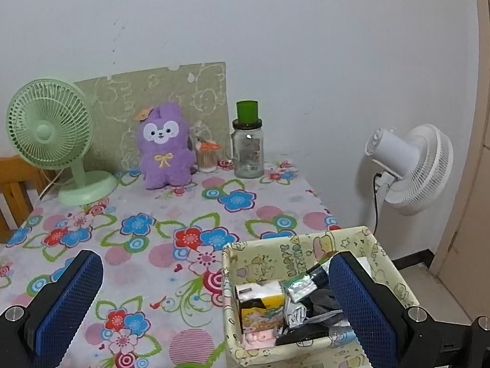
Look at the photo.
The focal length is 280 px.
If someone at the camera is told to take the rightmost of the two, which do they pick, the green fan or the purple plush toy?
the purple plush toy
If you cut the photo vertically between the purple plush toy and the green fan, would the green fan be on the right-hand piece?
no
